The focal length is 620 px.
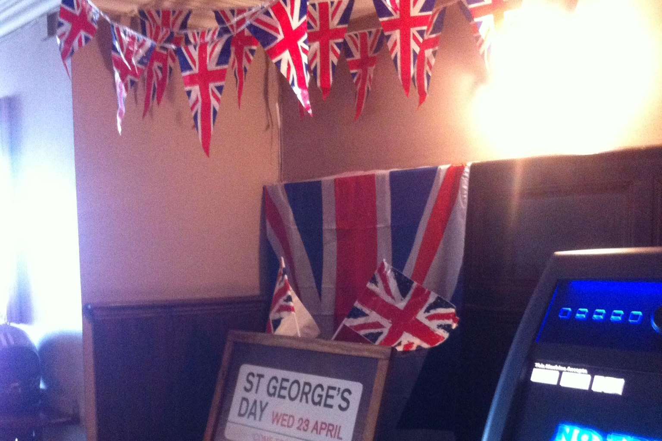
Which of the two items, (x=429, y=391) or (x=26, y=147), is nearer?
(x=429, y=391)

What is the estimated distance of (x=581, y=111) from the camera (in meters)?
2.02

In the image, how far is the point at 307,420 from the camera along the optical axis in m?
1.88

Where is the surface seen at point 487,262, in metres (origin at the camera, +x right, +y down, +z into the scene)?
(0.51, 0.14, 2.00)

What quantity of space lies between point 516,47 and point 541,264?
0.78m

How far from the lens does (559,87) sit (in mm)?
2061

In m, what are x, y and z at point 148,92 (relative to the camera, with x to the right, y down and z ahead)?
(-0.70, -0.49, 2.37)

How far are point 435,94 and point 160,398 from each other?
160cm

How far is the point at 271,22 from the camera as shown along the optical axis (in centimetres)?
202

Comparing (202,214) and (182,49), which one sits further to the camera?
(202,214)

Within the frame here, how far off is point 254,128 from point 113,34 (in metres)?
0.87

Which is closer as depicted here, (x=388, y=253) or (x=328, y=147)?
(x=388, y=253)

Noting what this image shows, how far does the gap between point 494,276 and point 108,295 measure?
59.5 inches

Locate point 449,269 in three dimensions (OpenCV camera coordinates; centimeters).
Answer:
(42, 17, 217)

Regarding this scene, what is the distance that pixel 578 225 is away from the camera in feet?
5.90

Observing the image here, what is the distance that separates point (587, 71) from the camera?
1985 millimetres

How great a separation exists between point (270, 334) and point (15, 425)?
115 cm

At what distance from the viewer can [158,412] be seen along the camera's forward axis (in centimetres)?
239

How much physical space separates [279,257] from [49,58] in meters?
1.29

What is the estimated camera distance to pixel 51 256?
8.60 ft

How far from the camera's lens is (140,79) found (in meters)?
2.55
